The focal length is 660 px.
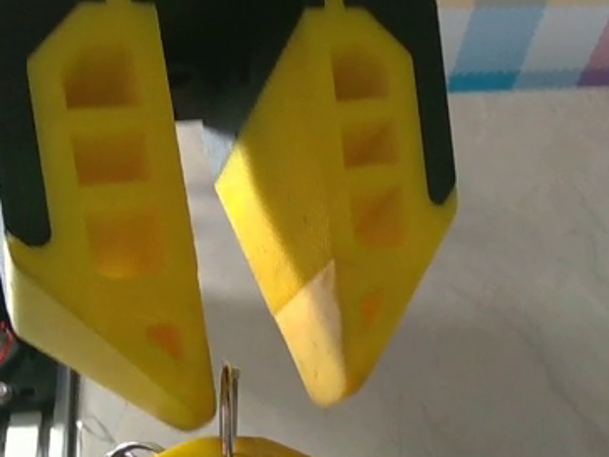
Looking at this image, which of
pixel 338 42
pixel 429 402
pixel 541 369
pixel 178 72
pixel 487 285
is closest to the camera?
pixel 338 42

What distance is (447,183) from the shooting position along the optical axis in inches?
4.49

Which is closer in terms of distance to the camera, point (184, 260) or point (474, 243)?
point (184, 260)

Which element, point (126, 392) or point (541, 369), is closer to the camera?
point (126, 392)

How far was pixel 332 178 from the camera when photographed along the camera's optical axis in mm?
106

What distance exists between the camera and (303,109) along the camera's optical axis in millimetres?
110

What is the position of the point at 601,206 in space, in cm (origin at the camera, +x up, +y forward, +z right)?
(2.1, 67.2, 28.4)

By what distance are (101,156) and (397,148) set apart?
4.8 cm

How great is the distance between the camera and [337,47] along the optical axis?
108mm

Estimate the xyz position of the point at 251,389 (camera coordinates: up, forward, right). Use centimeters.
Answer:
(-11.8, 48.1, -3.9)

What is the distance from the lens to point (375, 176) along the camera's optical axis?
0.356ft

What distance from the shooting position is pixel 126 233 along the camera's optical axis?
0.304ft

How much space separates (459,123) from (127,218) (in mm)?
687

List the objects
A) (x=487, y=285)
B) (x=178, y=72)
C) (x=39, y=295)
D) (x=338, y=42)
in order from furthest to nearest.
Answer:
(x=487, y=285) > (x=178, y=72) > (x=338, y=42) > (x=39, y=295)

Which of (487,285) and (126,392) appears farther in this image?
(487,285)

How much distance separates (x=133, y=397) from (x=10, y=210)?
32 millimetres

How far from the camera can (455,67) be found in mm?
829

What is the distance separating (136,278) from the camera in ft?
0.296

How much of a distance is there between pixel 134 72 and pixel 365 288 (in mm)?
48

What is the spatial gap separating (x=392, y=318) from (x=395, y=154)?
1.05 inches

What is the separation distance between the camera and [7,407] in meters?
0.437

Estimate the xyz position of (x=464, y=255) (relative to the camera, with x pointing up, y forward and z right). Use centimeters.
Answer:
(-2.4, 60.4, 14.0)
